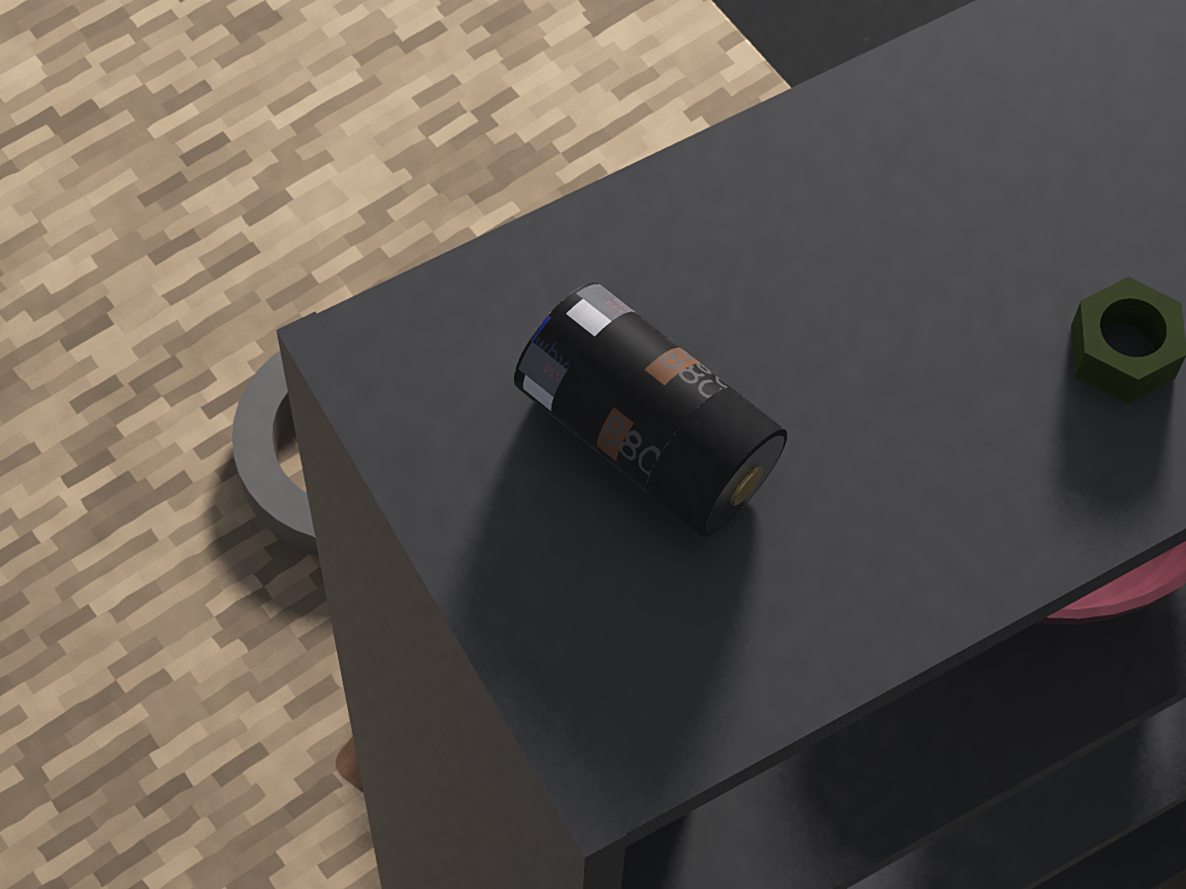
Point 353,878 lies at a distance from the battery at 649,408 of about 58.8 centimeters.
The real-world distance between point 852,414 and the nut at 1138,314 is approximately 7.8 centimeters.
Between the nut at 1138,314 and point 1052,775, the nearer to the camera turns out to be the nut at 1138,314.
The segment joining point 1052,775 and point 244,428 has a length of 43.9 centimeters.
